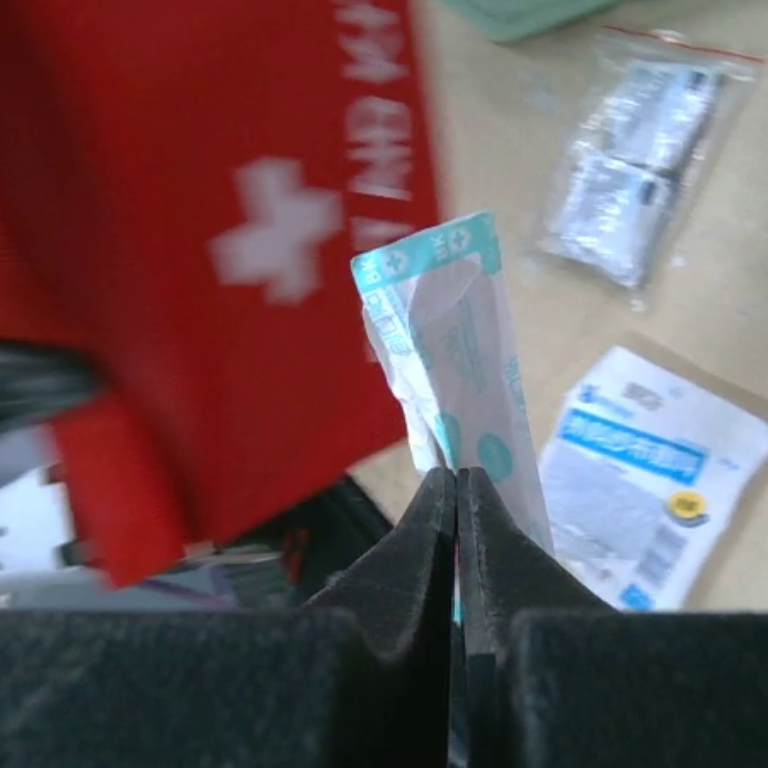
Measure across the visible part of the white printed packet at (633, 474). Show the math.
Physical span ≈ 9.0 cm
Edges: (557, 429), (724, 529)
Span in pixels = sqrt((724 - 557)^2 + (529 - 429)^2) = 195 px
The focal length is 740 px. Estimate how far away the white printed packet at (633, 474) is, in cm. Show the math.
Depth = focal length * physical span / span in pixels = 740 * 9.0 / 195 = 34.2 cm
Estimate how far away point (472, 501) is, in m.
0.12
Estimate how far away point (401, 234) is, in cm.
21.0
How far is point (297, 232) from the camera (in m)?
0.18
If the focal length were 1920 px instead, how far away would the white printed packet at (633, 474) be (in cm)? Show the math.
Depth = focal length * physical span / span in pixels = 1920 * 9.0 / 195 = 88.6 cm
